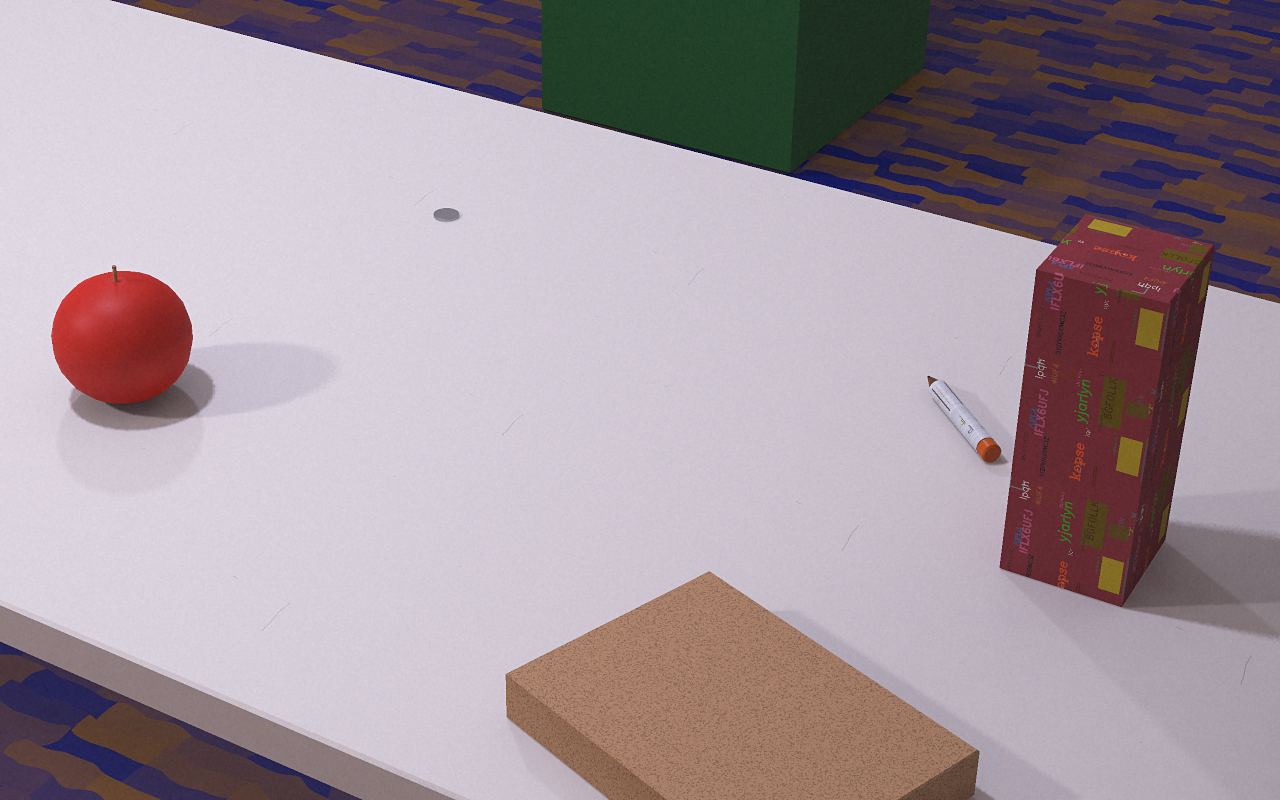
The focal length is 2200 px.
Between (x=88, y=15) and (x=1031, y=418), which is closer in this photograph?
(x=1031, y=418)

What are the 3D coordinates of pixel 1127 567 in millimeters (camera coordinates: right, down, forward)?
(258, 89, 1163)

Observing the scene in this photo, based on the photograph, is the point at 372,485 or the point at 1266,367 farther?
the point at 1266,367

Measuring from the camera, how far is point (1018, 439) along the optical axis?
116.2 cm

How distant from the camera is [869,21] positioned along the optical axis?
10.762ft

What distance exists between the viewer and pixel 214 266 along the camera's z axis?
1.495m

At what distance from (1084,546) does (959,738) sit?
7.02 inches

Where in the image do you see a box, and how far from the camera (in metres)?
[728,711], 1.053 metres

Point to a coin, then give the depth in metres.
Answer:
[446,214], 1.564 metres

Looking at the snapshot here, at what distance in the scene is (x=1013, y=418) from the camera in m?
1.342

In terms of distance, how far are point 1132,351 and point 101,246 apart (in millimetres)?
750

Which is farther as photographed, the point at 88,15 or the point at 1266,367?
the point at 88,15

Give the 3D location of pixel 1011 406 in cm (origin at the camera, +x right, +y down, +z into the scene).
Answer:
(22.9, 0.4, 135.4)

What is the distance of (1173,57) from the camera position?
3590 mm

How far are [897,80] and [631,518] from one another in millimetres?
2311

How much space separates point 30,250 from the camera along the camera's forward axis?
151.1cm

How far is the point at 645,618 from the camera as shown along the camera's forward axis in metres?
1.115

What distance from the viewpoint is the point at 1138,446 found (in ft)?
3.696

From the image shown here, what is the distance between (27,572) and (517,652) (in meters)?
0.276
